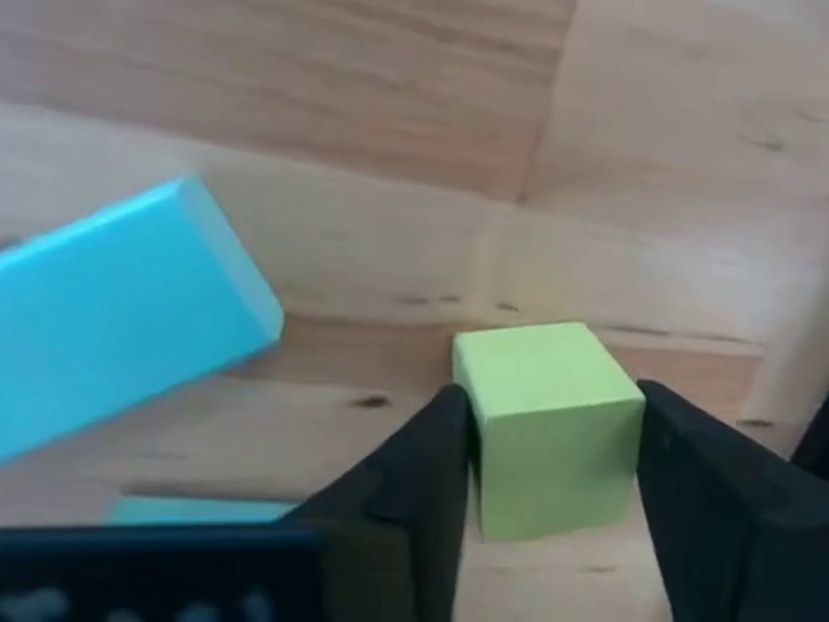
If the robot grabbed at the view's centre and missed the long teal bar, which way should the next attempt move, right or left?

left

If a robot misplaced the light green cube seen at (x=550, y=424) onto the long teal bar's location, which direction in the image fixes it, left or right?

right

